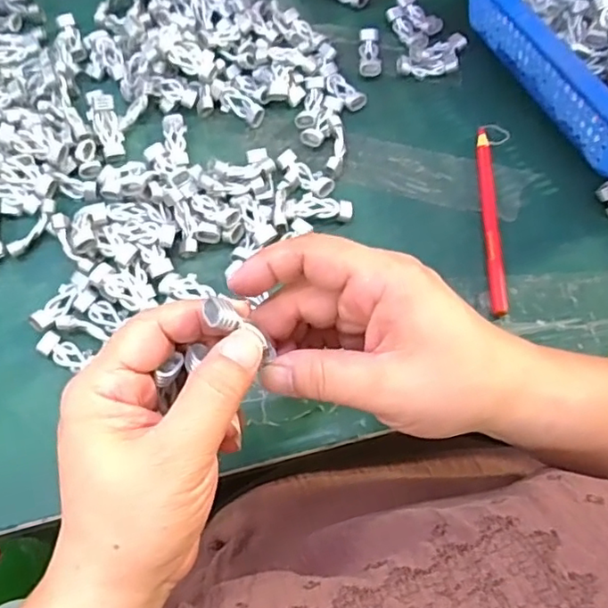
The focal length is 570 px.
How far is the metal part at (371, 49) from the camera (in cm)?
43.8
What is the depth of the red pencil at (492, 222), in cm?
37.2
